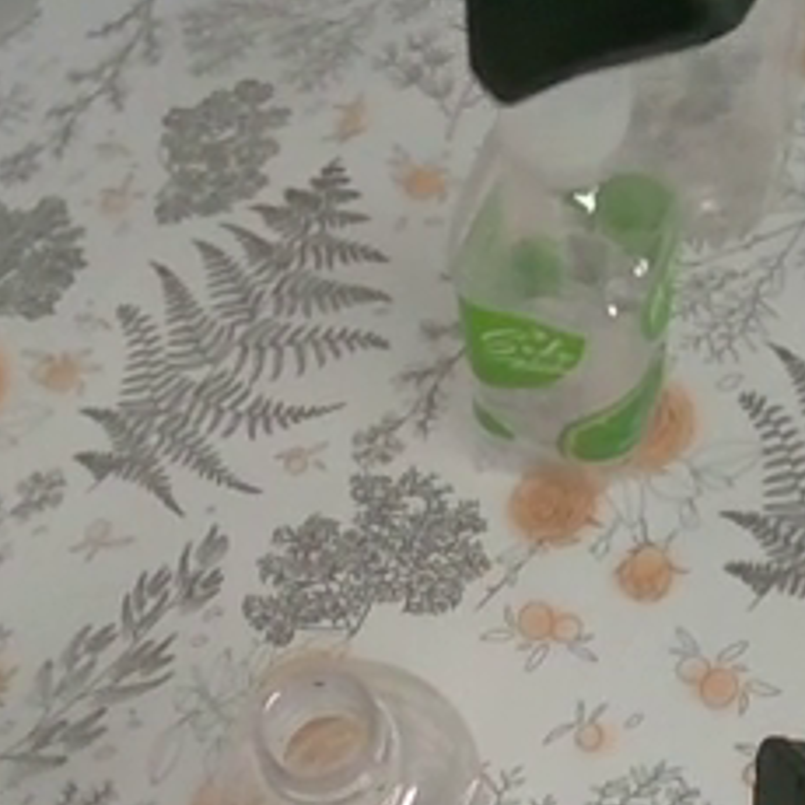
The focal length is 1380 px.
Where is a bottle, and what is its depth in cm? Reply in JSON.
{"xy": [565, 232], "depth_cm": 36.1}
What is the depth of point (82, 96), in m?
0.57
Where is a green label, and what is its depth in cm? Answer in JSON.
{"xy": [519, 355], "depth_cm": 39.5}
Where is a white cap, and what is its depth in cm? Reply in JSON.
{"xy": [565, 131], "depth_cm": 33.6}
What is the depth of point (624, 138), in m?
0.34
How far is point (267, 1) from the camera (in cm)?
57.2
